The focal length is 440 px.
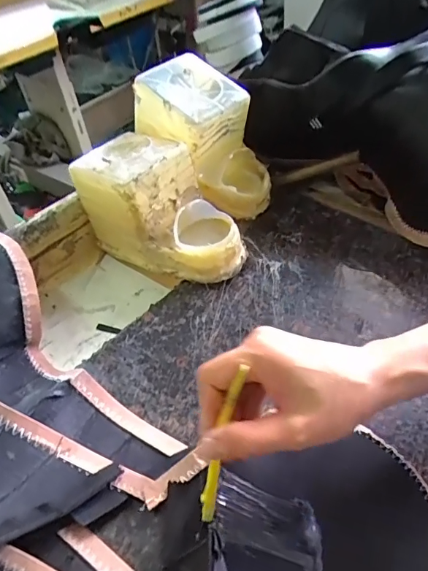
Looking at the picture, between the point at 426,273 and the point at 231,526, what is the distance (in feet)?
1.039

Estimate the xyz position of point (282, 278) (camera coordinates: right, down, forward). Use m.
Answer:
(0.075, -0.008, 0.482)

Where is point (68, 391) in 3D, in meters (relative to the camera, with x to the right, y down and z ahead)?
(-0.127, 0.093, 0.380)

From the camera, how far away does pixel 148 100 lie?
1.721ft

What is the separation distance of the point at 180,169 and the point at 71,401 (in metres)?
0.273

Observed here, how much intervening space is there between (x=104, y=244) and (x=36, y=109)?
137.7 centimetres

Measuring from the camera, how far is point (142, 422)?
380 mm

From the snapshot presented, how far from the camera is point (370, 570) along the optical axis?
268 millimetres

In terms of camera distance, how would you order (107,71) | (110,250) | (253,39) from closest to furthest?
1. (110,250)
2. (253,39)
3. (107,71)

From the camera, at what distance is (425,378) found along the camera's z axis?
27.8 centimetres

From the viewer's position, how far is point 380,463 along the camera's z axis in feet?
1.073

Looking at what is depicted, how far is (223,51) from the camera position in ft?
2.171

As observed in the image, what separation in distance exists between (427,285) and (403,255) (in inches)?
1.79

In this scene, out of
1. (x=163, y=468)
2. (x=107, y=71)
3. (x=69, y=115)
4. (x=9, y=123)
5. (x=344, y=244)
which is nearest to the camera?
(x=163, y=468)

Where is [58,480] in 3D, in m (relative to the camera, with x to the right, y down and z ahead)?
(-0.119, 0.150, 0.336)

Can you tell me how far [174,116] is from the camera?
1.650ft

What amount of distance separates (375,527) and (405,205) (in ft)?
1.318

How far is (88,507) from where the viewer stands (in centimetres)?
32.7

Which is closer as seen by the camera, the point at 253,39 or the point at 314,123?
the point at 314,123

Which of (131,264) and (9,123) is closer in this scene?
(131,264)

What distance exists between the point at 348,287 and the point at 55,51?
136.1 centimetres

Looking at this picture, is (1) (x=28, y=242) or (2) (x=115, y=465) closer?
(2) (x=115, y=465)

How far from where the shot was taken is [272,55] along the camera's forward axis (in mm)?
575
